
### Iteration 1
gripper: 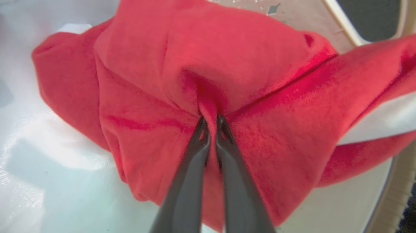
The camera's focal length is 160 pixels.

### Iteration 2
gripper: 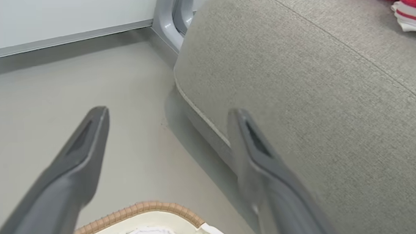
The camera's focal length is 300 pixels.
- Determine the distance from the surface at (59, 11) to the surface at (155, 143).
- 315 mm
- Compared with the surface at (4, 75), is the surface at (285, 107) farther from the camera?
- no
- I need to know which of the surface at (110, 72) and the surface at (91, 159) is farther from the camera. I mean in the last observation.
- the surface at (110, 72)
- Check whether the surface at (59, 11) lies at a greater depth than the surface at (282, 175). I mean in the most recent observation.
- yes
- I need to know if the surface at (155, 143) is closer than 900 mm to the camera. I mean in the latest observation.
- yes
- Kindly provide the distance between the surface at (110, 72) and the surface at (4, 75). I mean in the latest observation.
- 223 mm
